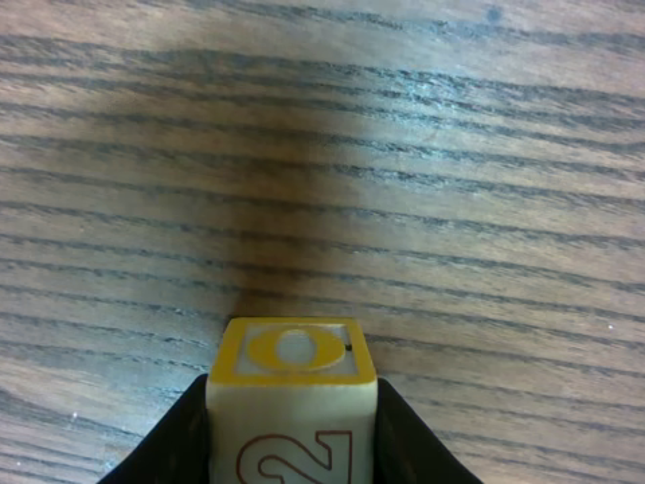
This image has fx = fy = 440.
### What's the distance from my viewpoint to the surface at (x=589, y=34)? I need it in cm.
That's 9.4 cm.

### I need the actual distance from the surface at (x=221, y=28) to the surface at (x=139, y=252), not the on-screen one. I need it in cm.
Around 5.2 cm.

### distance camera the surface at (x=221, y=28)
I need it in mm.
90 mm.

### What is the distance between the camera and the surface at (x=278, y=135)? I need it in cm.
About 9.5 cm.

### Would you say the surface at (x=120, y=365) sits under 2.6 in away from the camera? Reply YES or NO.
NO

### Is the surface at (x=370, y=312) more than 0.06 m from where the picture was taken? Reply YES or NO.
YES

